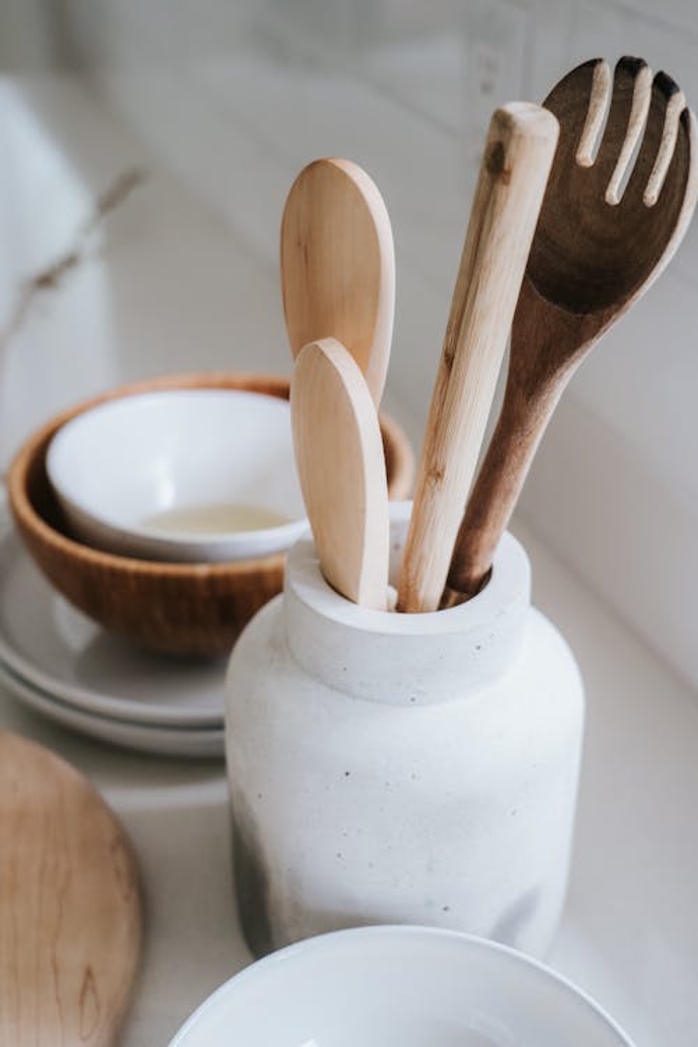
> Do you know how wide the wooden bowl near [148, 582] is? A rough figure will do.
Around 16 cm.
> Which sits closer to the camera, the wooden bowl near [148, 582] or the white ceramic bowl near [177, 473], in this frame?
The wooden bowl.
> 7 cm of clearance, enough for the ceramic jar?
No.
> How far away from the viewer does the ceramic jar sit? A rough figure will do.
Around 69 cm.
